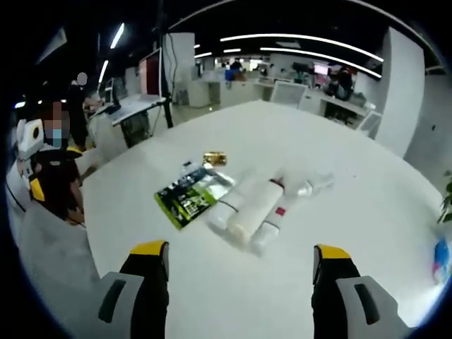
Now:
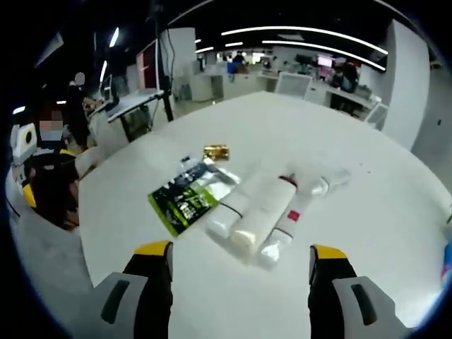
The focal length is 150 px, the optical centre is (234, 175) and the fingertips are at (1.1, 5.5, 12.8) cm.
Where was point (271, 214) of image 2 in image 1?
[262, 210]
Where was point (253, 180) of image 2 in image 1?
[248, 183]
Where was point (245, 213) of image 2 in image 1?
[240, 209]
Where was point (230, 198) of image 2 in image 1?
[228, 197]
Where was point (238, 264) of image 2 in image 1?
[234, 251]
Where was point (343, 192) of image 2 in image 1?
[329, 194]
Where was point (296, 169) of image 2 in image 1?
[285, 174]
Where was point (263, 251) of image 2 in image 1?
[255, 240]
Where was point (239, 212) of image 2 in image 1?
[235, 208]
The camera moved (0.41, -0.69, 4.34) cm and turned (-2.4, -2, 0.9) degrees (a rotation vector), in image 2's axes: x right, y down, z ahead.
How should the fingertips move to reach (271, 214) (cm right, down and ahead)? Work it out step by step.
Match in image 1: (262, 210)
Lens distortion: too large to triangulate
Depth ≈ 18.8 cm
Right of the camera ≈ 4.8 cm
Down from the camera ≈ 5.1 cm
From the fingertips = (right, down, depth) - fingertips = (4.8, 5.1, 18.8) - (1.1, 5.5, 12.8) = (3.7, -0.4, 6.0) cm
Between the fingers? no
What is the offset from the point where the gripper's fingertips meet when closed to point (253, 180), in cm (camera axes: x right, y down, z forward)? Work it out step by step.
Match in image 1: (248, 183)
Lens distortion: small
With the camera's turn undone = (248, 183) rotated by (2.4, 2, -0.9) degrees = (253, 176)
Parallax in y = 176 - 180 = -4 px, too small to triangulate
Depth ≈ 25.7 cm
Right of the camera = (x - centre x) × depth / focal length = (253 - 234) × 25.7 / 150 = 3.3 cm
Down from the camera = (y - centre y) × depth / focal length = (180 - 175) × 25.7 / 150 = 0.9 cm
From the fingertips = (right, down, depth) - fingertips = (3.3, 0.9, 25.7) - (1.1, 5.5, 12.8) = (2.2, -4.6, 12.9) cm
Between the fingers? no
